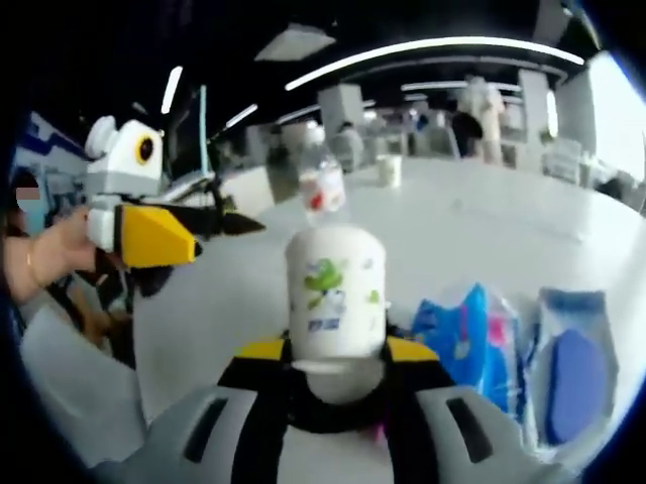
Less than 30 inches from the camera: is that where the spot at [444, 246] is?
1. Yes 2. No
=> 1. Yes
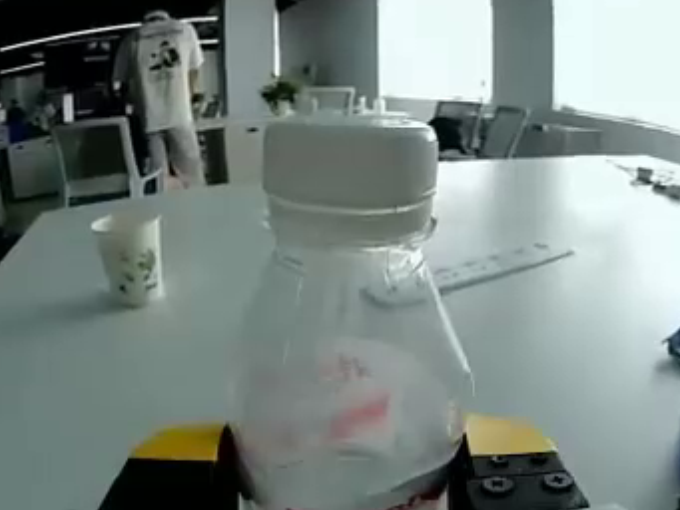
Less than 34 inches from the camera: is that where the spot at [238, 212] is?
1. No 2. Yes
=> 2. Yes
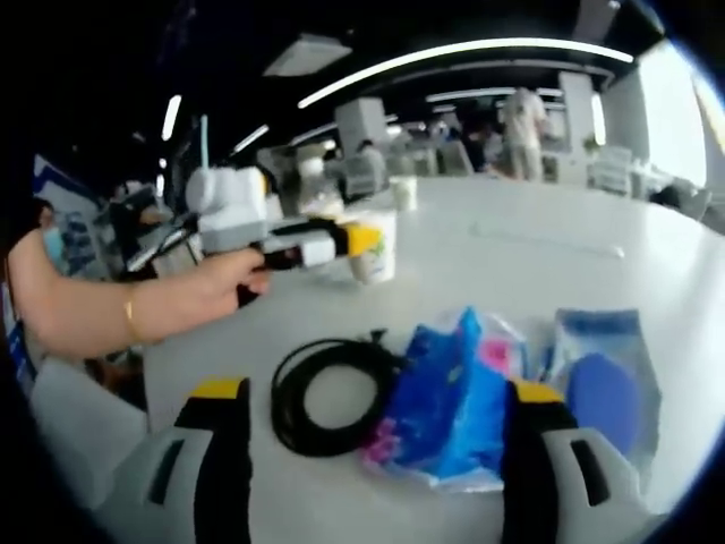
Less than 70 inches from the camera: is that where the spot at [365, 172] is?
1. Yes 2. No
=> 2. No
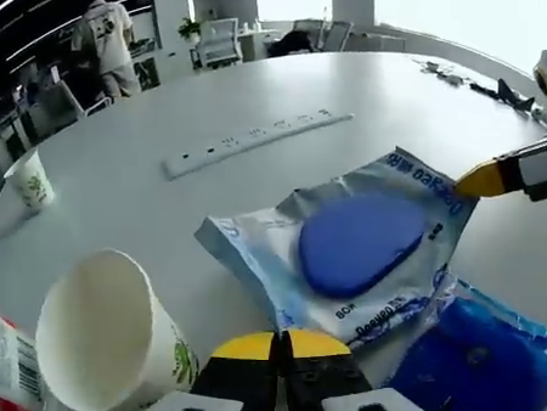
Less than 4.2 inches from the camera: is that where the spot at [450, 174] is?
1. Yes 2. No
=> 2. No
